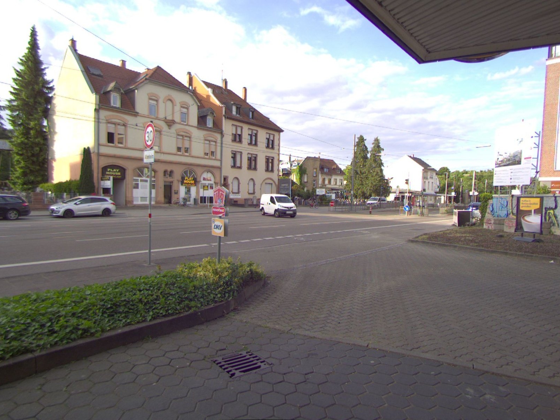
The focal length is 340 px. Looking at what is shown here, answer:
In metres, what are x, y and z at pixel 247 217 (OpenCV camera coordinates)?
(-2.32, 0.50, 24.50)

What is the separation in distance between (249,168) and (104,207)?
84.1ft

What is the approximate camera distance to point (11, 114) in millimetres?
36745

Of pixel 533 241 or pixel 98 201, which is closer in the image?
pixel 533 241

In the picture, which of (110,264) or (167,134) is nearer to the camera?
(110,264)

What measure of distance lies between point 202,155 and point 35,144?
19.3 meters

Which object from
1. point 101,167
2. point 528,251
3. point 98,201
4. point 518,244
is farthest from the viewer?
point 101,167

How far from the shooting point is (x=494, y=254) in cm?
998

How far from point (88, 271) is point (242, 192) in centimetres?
4096

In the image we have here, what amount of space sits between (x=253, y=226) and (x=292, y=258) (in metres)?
8.67

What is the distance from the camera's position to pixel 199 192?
42.1 m

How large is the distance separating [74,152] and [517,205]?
3664cm

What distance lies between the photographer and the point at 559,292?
19.7 feet

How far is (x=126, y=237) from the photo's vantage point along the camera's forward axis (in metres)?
12.6

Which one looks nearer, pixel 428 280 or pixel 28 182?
pixel 428 280

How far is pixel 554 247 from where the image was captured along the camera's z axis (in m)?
10.1

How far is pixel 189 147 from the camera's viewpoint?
4043cm

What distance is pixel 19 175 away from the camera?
3769cm

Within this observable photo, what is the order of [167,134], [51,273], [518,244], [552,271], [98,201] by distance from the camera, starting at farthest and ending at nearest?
1. [167,134]
2. [98,201]
3. [518,244]
4. [552,271]
5. [51,273]

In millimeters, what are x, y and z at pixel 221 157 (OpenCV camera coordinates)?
(-7621, -6567, 44567)

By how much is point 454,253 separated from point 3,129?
77558 millimetres

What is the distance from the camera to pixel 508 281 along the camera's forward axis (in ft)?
22.1

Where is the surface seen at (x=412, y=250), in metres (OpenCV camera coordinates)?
(4.28, 1.25, 11.38)
